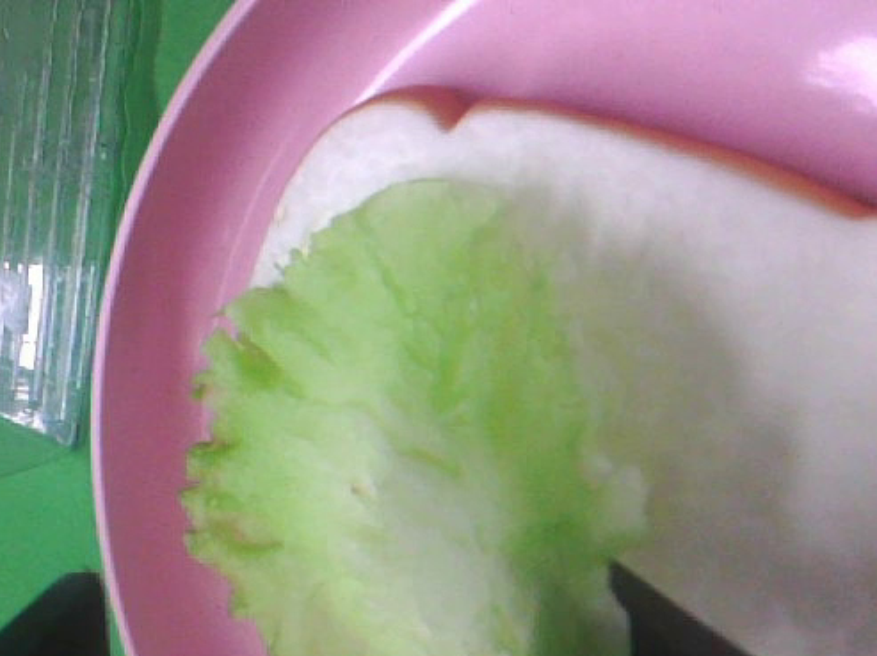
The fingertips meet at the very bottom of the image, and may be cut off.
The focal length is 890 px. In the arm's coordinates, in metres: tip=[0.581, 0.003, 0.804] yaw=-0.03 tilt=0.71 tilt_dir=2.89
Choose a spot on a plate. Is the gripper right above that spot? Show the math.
Plate: at (772, 80)
Spot straight below the gripper: (445, 547)
Error right in the image ≈ 0.035 m
Error up in the image ≈ 0.073 m
Image right, in the arm's axes = (cos(yaw), sin(yaw)) = (cos(-0.03), sin(-0.03)) = (1.000, -0.030)
Image up, in the arm's axes = (-sin(yaw), cos(yaw)) = (0.030, 1.000)
Move = error right * image right + error up * image up = 0.035 * (1.000, -0.030) + 0.073 * (0.030, 1.000) = (0.037, 0.072) m
Target = tip + move = (0.581, 0.003) + (0.037, 0.072) = (0.618, 0.075) m
Distance to move = sqrt(0.037^2 + 0.072^2) = 0.081 m
Lined up (within 0.02 m)? 0.081 >= 0.02, so no
